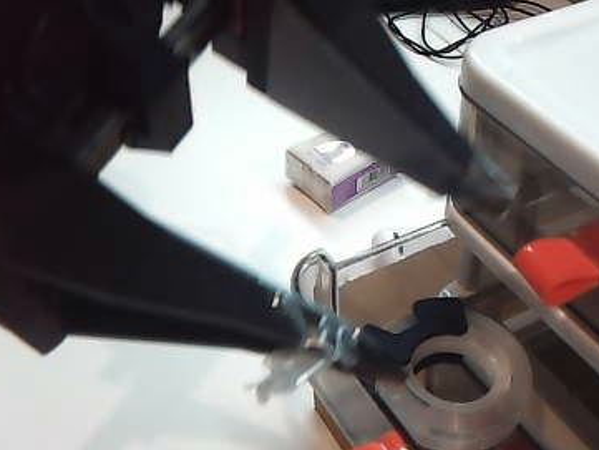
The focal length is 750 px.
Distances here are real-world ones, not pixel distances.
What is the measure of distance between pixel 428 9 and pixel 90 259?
27.74 inches

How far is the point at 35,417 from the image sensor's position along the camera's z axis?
0.420m

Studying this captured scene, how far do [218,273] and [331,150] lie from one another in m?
0.408

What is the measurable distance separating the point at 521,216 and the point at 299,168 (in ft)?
1.225

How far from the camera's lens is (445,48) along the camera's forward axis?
724 millimetres

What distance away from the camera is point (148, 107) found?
184mm

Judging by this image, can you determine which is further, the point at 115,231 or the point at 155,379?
the point at 155,379

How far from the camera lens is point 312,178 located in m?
0.551

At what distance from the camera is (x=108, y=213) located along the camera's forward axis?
149 mm

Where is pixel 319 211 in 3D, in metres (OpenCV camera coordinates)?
(0.014, -0.010, 0.548)

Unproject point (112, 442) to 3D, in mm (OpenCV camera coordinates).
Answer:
(-98, 115, 405)

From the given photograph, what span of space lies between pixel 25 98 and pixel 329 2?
6.7 cm

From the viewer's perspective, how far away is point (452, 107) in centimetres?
64.7

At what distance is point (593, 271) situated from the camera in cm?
17.0

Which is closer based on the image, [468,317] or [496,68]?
[496,68]

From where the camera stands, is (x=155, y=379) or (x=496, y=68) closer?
(x=496, y=68)

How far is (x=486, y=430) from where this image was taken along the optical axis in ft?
0.689

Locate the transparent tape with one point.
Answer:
[467,382]
